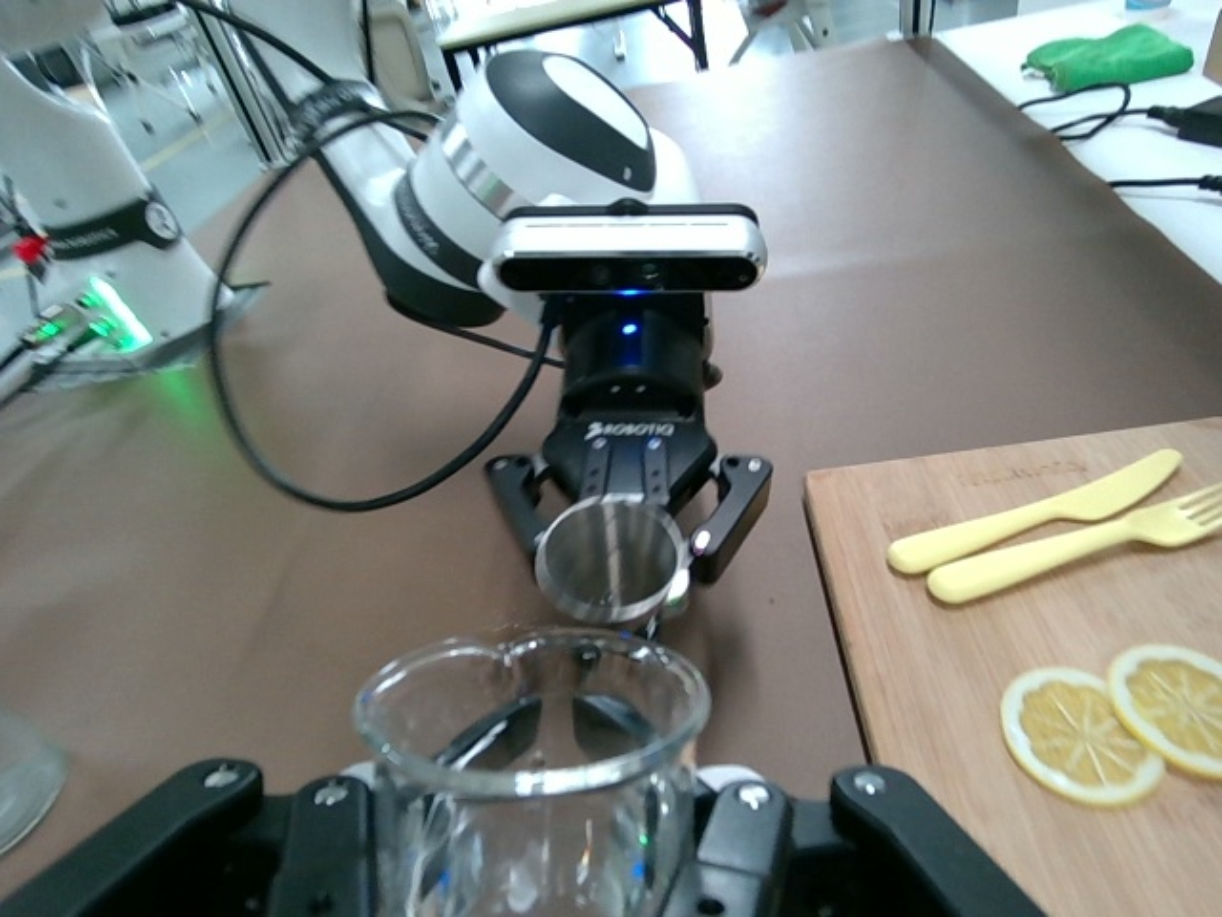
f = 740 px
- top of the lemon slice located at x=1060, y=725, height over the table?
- roughly 0.022 metres
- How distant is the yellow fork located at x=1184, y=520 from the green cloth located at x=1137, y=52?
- roughly 0.809 metres
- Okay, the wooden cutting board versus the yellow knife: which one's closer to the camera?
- the wooden cutting board
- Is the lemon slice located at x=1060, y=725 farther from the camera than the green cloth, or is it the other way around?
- the green cloth
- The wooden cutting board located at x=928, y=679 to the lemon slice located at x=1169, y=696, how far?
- roughly 0.092 metres
